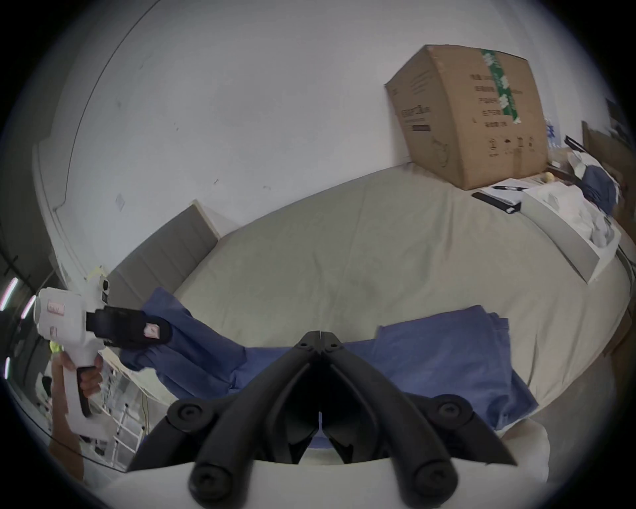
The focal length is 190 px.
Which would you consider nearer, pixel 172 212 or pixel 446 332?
pixel 446 332

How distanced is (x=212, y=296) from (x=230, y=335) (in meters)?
0.28

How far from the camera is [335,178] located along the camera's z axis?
111.0 cm

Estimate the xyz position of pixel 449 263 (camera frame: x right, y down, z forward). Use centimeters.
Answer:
(25.5, 1.6, 30.8)

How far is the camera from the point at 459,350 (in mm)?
167

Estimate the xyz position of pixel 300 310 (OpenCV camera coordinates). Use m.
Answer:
(-0.035, 0.117, 0.384)

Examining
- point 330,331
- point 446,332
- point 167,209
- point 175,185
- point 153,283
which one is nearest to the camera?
point 446,332

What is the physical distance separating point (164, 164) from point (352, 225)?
5.209 ft

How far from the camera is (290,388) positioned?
0.204 ft

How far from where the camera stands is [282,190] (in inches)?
46.61

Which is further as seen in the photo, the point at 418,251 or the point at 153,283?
the point at 153,283

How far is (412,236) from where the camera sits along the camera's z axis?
422mm

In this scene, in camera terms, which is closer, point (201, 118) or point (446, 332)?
point (446, 332)

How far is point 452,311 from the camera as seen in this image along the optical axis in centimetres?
22.6

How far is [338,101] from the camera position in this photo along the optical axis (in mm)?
836

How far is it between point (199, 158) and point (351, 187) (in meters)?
1.09

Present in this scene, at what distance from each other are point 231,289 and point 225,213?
94.8cm

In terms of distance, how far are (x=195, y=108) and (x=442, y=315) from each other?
1.62 m

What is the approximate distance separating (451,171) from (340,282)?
1.913 ft

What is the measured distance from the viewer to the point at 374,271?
38.6 cm

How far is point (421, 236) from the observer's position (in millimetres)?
407

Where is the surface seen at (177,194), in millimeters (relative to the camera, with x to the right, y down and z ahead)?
(-1173, -505, 1243)

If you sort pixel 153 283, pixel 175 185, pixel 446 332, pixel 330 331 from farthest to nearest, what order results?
pixel 175 185 > pixel 153 283 > pixel 330 331 > pixel 446 332
